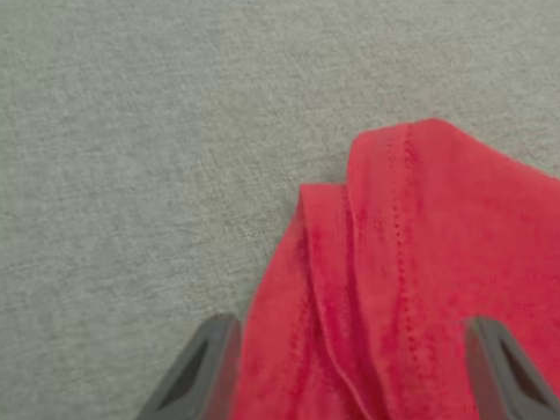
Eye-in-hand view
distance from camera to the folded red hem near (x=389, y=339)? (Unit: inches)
4.9 in
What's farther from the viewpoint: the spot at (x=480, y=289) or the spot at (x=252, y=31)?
the spot at (x=252, y=31)
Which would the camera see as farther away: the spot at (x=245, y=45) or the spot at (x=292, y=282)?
the spot at (x=245, y=45)
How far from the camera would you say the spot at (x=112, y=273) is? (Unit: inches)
5.5 in
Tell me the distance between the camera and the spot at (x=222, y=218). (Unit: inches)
6.1 in
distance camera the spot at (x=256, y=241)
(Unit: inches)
6.0 in
